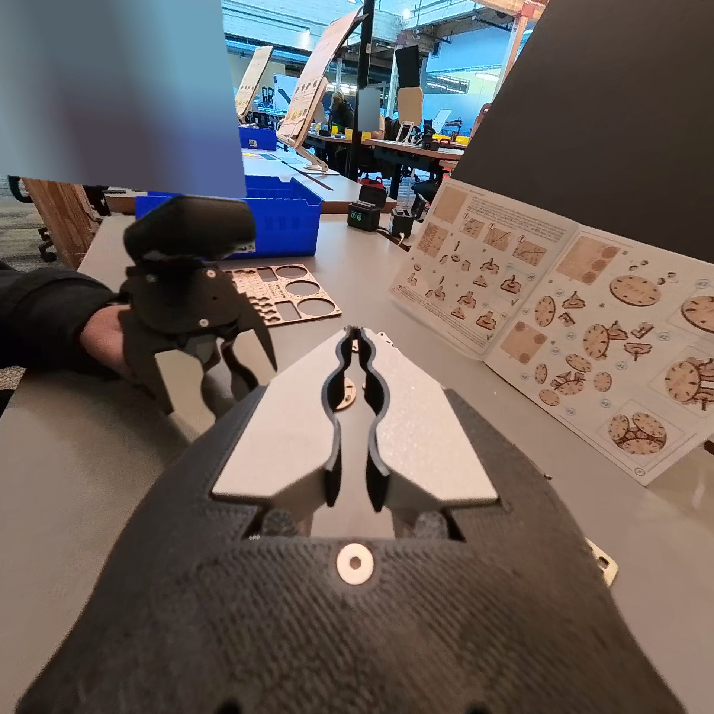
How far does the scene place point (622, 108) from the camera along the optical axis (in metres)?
0.297

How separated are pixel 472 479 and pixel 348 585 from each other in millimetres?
35

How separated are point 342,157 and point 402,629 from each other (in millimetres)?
5040

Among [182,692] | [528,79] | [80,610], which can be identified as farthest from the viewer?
[528,79]

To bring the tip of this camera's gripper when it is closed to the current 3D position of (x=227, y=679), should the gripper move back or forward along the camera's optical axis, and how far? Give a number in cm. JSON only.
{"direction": "back", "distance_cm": 11.4}

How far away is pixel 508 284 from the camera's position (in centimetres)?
34.4

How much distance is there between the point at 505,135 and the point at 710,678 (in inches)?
20.20

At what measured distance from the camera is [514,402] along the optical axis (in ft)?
1.043

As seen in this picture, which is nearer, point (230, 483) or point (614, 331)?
point (230, 483)

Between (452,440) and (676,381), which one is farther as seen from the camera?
(676,381)

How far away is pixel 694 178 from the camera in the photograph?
25.5 centimetres

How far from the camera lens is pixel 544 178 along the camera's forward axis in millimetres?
346

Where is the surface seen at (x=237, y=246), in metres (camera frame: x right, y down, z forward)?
(-0.068, -0.063, 0.171)

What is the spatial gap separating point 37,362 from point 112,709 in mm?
380

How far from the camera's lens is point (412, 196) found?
3863 millimetres

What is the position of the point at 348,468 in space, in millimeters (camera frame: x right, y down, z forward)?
(-7, 89, 240)

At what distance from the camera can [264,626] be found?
0.043 m

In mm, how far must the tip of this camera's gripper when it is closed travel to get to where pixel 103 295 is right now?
269

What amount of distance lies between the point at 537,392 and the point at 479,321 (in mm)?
104

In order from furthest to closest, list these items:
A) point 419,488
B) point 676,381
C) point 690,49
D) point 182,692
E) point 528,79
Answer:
point 528,79, point 690,49, point 676,381, point 419,488, point 182,692

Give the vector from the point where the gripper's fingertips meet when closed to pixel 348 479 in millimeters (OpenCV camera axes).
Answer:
(-7, 110, 79)

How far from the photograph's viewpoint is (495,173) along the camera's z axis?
39.2cm

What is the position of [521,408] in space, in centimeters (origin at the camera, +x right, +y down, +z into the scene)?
(17.2, 5.3, 31.3)

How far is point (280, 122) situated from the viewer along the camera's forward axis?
50.17 inches

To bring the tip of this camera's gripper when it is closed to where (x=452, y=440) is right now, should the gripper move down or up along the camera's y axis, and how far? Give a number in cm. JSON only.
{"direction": "down", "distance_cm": 3.6}

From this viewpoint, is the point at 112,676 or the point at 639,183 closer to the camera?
the point at 112,676

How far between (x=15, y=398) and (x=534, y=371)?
0.492 m
